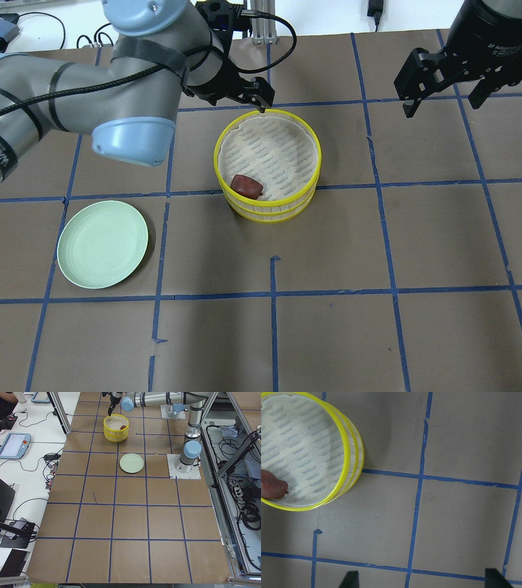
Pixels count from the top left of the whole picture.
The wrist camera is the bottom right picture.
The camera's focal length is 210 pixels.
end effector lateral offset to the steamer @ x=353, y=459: 4in left
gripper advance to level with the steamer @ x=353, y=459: 10in
